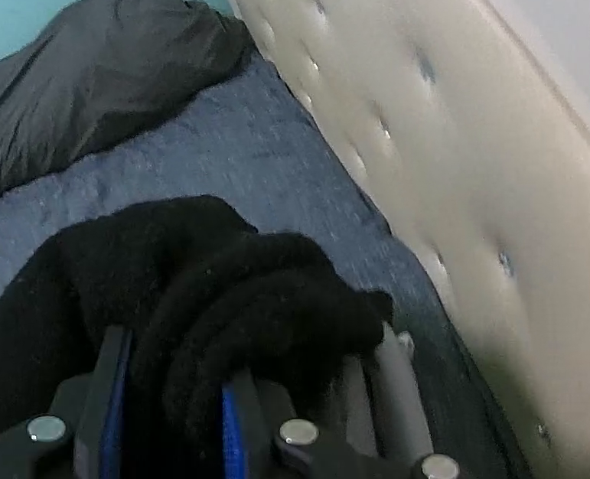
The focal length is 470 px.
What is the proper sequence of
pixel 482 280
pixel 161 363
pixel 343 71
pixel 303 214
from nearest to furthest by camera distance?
pixel 161 363
pixel 482 280
pixel 343 71
pixel 303 214

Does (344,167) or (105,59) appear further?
(105,59)

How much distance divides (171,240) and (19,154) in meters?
0.908

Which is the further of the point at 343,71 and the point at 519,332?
the point at 343,71

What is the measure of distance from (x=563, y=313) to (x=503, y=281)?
7.3 cm

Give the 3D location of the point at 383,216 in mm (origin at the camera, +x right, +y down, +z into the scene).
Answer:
(109, -27, 566)

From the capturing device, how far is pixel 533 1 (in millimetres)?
183

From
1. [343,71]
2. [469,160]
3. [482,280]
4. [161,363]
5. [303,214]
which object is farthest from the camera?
[303,214]

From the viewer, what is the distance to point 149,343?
0.100 meters

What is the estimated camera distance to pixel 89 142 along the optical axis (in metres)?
0.860

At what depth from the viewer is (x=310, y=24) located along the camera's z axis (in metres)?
0.503

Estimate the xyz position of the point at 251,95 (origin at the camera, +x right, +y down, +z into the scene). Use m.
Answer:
(-0.073, -0.263, 0.831)

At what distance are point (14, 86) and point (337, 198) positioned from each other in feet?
2.396

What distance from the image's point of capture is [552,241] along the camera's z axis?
23.4 cm

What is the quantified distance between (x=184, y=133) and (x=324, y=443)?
32.40 inches

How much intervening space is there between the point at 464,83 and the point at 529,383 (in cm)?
21.3

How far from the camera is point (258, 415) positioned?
8.6cm

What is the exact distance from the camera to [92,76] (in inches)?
31.35

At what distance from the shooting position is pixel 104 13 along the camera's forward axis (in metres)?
0.811

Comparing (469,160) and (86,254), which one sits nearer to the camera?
(86,254)

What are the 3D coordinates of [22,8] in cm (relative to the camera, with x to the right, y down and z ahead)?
(-63.5, -57.7, 90.5)

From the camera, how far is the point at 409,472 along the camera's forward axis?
0.077 metres

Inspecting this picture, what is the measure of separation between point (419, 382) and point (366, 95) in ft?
0.896
